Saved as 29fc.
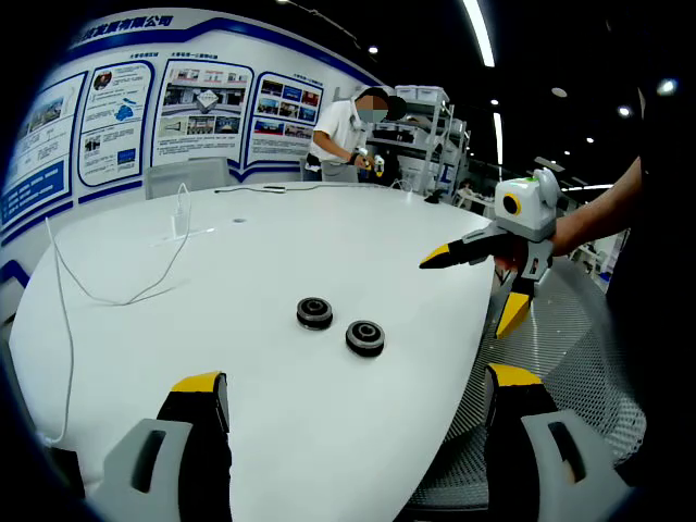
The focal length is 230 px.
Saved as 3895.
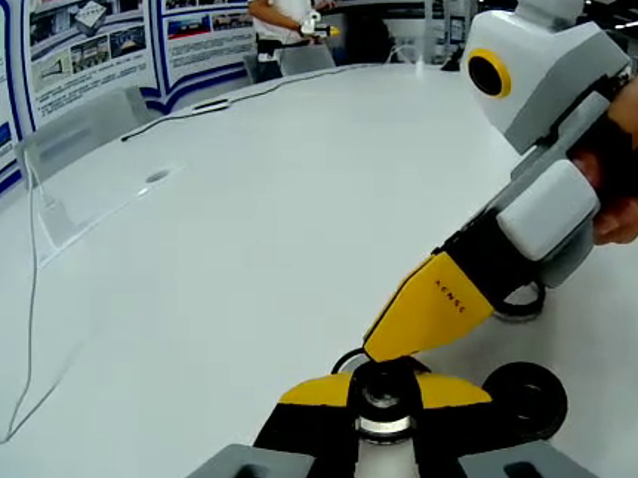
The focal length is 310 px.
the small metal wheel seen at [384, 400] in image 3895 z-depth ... 12 cm.
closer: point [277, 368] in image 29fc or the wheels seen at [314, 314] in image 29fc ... Point [277, 368] in image 29fc.
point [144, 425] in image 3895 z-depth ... 13 cm.
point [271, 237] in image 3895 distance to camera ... 25 cm.
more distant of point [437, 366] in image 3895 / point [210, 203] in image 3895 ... Point [210, 203] in image 3895.
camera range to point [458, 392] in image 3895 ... 8 cm.
